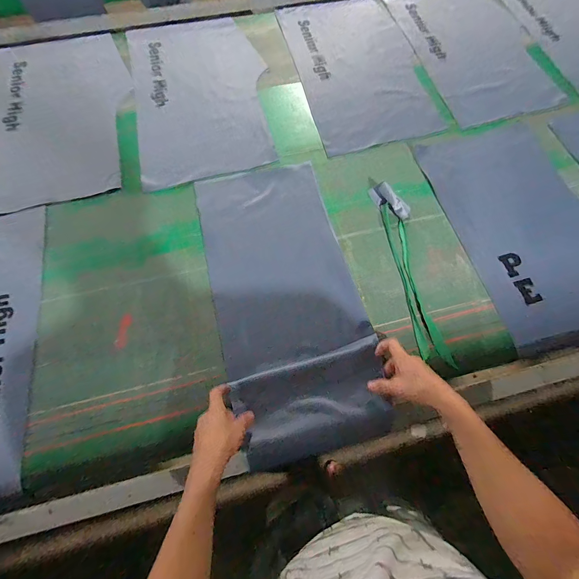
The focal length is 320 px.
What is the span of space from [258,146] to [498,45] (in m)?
0.887

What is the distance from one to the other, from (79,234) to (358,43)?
99.3 cm

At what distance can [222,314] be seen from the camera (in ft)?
2.167

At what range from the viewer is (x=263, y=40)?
1009 millimetres

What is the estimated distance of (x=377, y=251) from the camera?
2.344 ft

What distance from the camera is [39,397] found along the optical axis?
59.9 cm

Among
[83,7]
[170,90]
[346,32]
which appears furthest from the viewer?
[83,7]

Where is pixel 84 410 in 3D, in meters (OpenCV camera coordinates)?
(-0.372, 0.220, 0.580)

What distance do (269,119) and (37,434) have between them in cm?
87.9

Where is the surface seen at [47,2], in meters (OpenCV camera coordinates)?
(-0.987, -1.172, 1.307)

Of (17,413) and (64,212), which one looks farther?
(64,212)

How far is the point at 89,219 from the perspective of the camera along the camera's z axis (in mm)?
735

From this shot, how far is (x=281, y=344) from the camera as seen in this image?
63.8 cm

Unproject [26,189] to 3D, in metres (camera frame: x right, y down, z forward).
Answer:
(-0.660, -0.251, 0.802)

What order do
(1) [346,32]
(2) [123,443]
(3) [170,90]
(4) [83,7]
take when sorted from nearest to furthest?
(2) [123,443]
(3) [170,90]
(1) [346,32]
(4) [83,7]

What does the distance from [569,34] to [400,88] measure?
0.912 m

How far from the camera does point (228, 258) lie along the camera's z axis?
0.711 metres

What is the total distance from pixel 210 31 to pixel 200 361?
1.081m

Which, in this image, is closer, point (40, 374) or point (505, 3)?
point (40, 374)

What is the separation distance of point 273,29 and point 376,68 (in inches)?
14.16

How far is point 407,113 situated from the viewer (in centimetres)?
90.5

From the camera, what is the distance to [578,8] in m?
1.171
